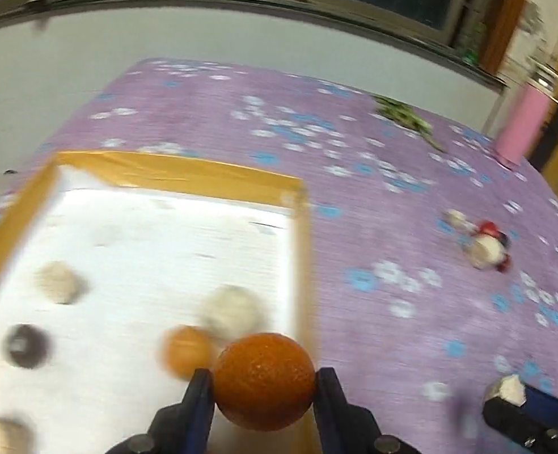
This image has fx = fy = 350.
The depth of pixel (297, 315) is 21.8 centimeters.
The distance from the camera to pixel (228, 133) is 41.8 centimeters.
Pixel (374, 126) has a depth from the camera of 54.0 centimeters.
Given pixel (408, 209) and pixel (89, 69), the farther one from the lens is pixel (89, 69).
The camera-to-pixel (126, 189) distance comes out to 29.4 centimeters.
